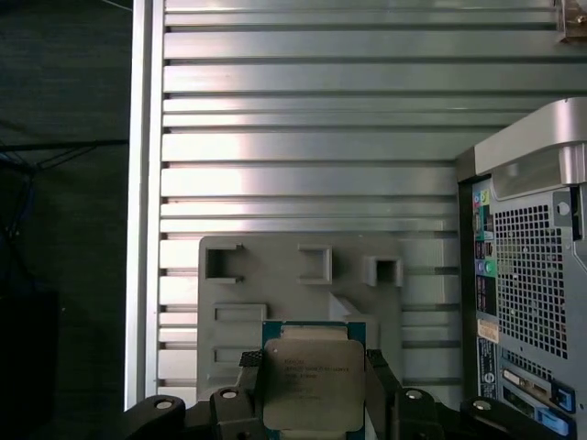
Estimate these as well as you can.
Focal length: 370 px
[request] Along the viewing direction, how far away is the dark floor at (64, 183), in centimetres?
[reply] 125.7 centimetres.
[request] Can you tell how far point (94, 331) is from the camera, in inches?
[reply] 47.7 inches.
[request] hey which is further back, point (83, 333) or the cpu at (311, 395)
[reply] Point (83, 333).
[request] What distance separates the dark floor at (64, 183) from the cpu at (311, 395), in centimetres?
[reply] 138.1 centimetres.
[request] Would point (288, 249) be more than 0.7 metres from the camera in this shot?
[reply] No.
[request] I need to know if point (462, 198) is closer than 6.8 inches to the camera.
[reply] No.
